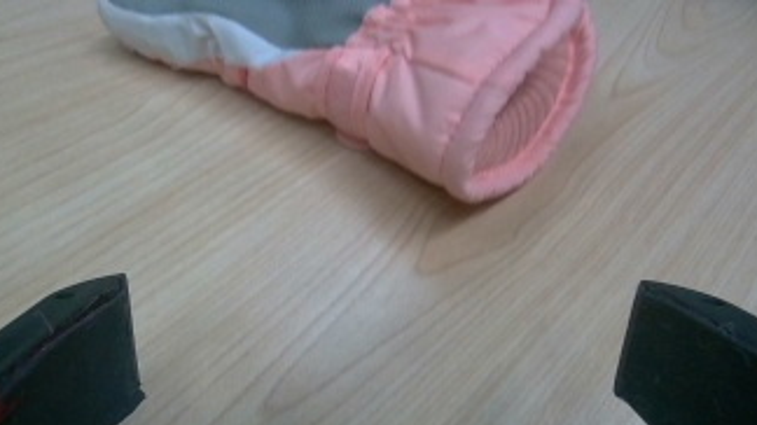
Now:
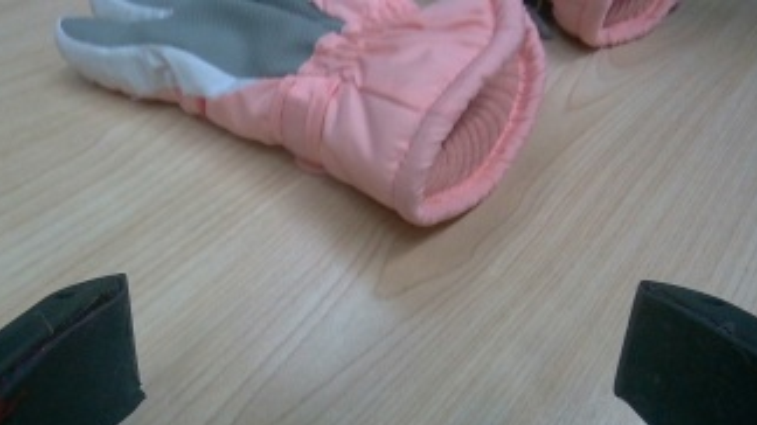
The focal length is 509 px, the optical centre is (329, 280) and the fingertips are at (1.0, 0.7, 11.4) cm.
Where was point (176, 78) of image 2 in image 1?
[219, 47]
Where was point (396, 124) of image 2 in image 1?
[448, 96]
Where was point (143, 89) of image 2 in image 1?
[184, 59]
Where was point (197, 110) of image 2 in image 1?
[238, 82]
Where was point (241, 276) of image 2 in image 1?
[282, 246]
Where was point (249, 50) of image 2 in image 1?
[295, 20]
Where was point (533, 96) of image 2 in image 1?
[582, 79]
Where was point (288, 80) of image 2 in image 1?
[335, 51]
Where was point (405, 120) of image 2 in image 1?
[458, 92]
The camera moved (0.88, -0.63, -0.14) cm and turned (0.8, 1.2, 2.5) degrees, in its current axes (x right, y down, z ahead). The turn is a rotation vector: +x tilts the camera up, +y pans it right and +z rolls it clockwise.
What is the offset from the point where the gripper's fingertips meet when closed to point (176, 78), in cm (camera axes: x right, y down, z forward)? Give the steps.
Same point in image 1: (219, 47)
Lens distortion: small
Corrected for the turn = (219, 47) rotated by (-0.8, -1.2, -2.5) degrees = (199, 60)
Shift in x = 199 − 176 = 23 px
Pixels from centre = 199 − 329 = -130 px
Depth = (focal length × move right − pixels from centre × move ahead) ÷ shift = (509 × 0.88 − (-130) × (-0.14)) ÷ 23 = (447.92 − 18.2) ÷ 23 = 429.72 ÷ 23 = 18.7 cm
Right of the camera = (x − centre x) × depth ÷ focal length = (176 − 329) × 18.7 ÷ 509 = -5.6 cm
Down from the camera = (y − centre y) × depth ÷ focal length = (78 − 280) × 18.7 ÷ 509 = -7.4 cm
Offset = (right, down, depth) − fingertips = (-5.6, -7.4, 18.7) − (1.0, 0.7, 11.4) = (-6.6, -8.1, 7.3) cm
Would the fingertips close on that exact spot? no
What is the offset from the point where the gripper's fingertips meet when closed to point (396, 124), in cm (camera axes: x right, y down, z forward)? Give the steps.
Same point in image 1: (448, 96)
Lens distortion: small
Corrected for the turn = (448, 96) rotated by (-0.8, -1.2, -2.5) degrees = (428, 100)
Shift in x = 428 − 396 = 32 px
Pixels from centre = 428 − 329 = 99 px
Depth = (focal length × move right − pixels from centre × move ahead) ÷ shift = (509 × 0.88 − 99 × (-0.14)) ÷ 32 = (447.92 − (-13.86)) ÷ 32 = 461.78 ÷ 32 = 14.4 cm
Right of the camera = (x − centre x) × depth ÷ focal length = (396 − 329) × 14.4 ÷ 509 = 1.9 cm
Down from the camera = (y − centre y) × depth ÷ focal length = (124 − 280) × 14.4 ÷ 509 = -4.4 cm
Offset = (right, down, depth) − fingertips = (1.9, -4.4, 14.4) − (1.0, 0.7, 11.4) = (0.9, -5.1, 3.0) cm
Would the fingertips close on that exact spot? no
